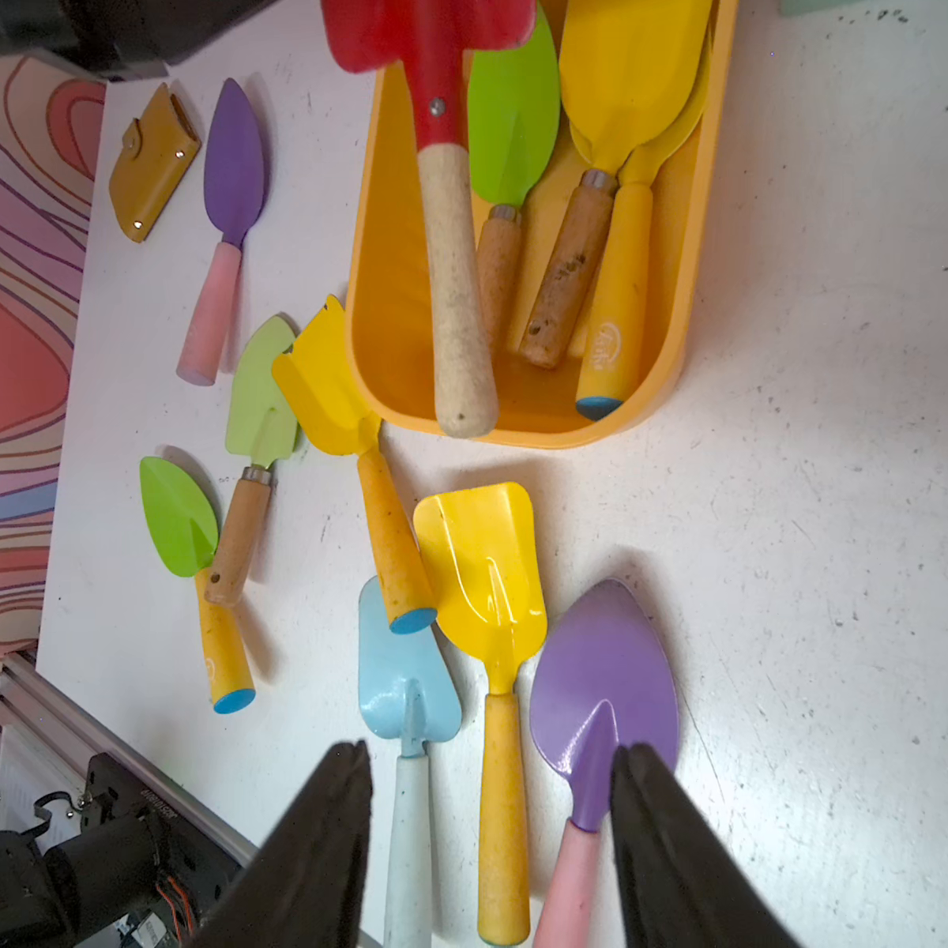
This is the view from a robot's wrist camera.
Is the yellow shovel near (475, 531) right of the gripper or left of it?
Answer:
left
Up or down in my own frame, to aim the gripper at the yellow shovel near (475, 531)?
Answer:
In the gripper's frame, pointing straight at the yellow shovel near (475, 531) requires the gripper to move down.
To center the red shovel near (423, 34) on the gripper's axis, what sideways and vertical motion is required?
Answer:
Go 2.7 cm left and 12.9 cm up.
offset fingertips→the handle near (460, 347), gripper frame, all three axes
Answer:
Shift 1.6 cm left, 4.4 cm up and 11.4 cm forward.
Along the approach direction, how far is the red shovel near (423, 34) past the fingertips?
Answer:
Still 14.8 cm.
